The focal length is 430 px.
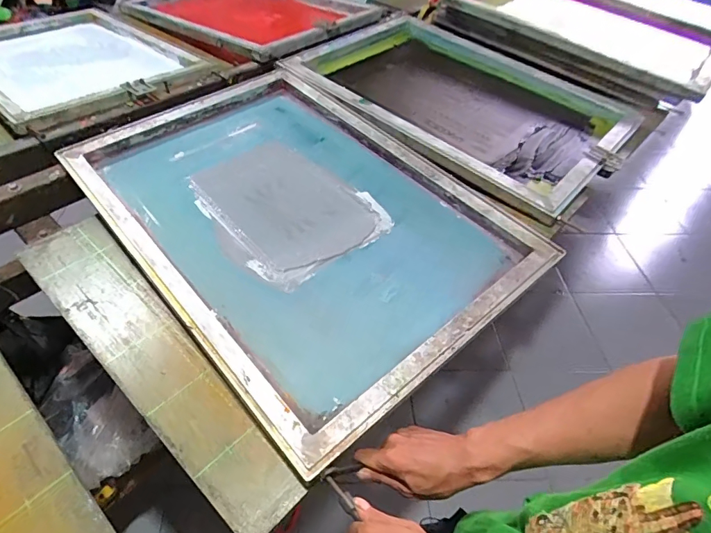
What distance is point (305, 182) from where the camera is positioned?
2.617ft

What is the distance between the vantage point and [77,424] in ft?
3.25

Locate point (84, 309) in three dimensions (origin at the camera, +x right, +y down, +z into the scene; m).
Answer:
(-0.412, 0.065, 0.621)

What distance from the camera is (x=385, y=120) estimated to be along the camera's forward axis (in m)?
1.00

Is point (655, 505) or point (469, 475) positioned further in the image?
point (469, 475)

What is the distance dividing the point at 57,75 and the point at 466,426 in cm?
177.8

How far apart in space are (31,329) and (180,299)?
3.218 feet

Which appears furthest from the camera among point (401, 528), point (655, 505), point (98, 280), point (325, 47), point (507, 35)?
point (507, 35)

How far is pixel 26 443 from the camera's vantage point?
1.535 feet

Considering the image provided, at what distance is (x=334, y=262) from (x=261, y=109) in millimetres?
487

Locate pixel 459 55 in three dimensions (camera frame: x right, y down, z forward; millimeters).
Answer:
(322, -654, 1401)

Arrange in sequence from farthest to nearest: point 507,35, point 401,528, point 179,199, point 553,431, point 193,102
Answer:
point 507,35
point 193,102
point 179,199
point 553,431
point 401,528

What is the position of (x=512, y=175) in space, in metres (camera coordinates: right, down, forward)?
(0.327, -0.190, 0.937)

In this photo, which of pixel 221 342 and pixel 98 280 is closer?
pixel 221 342

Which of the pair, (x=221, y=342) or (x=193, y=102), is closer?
(x=221, y=342)

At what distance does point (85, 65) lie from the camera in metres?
1.18

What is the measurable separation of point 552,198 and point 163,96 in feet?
3.05

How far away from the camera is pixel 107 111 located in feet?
3.23

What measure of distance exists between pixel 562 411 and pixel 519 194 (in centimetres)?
51.1

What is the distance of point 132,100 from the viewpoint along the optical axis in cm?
102.1

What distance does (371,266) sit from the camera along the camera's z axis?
2.301ft

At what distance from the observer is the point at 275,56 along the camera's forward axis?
4.062 ft

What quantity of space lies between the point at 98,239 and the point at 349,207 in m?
0.45
